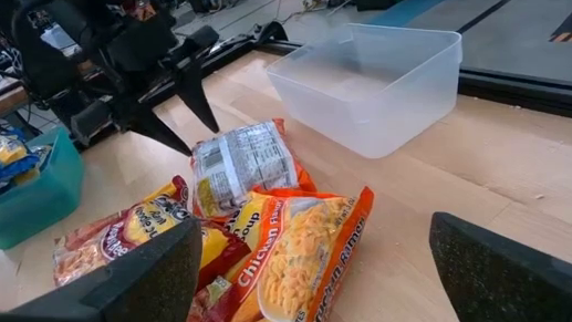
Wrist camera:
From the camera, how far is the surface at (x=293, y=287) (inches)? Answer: About 8.0 inches from the camera.
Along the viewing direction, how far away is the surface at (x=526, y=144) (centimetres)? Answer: 28.1 centimetres.
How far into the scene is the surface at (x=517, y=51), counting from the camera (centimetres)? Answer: 210.0 centimetres.
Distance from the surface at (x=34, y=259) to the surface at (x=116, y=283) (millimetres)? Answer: Roughly 440 millimetres in a straight line.
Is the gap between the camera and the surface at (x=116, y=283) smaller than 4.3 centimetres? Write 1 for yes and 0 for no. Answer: 0
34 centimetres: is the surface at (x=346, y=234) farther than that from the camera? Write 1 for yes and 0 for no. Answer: 0
